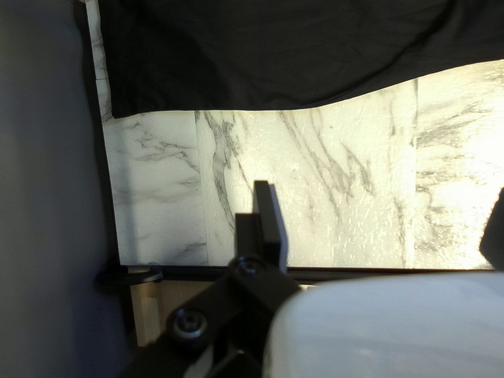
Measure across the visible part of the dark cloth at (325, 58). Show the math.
Physical size ≈ 53.4 cm
Endpoints: (106, 58), (501, 58)
Size in pixels = 501 - 106 = 395 px
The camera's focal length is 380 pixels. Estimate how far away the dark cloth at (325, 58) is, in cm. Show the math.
Depth = focal length × physical size / size in pixels = 380 × 53.4 / 395 = 51.4 cm
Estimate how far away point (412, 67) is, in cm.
48.5
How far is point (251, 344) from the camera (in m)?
0.106
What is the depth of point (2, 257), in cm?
45.2
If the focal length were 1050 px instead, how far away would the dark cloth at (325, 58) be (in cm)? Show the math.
Depth = focal length × physical size / size in pixels = 1050 × 53.4 / 395 = 141.9 cm
